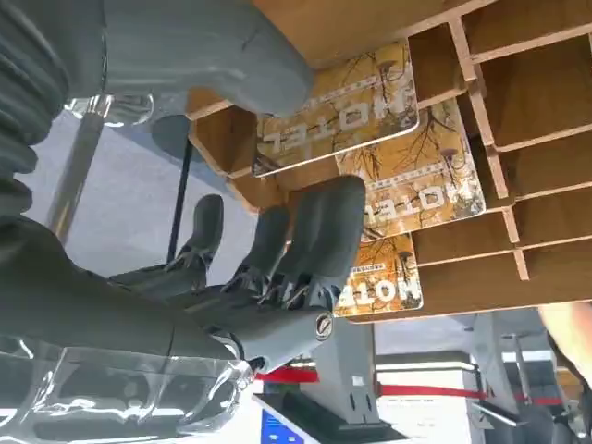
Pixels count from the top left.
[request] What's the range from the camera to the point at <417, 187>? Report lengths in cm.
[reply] 16 cm
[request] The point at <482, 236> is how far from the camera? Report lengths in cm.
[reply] 17 cm
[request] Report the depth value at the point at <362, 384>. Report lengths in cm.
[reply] 126 cm
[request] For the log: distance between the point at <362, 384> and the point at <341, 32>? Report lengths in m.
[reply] 1.29 m
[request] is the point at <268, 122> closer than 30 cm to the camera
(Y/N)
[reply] Y
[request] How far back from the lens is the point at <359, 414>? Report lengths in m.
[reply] 1.18 m
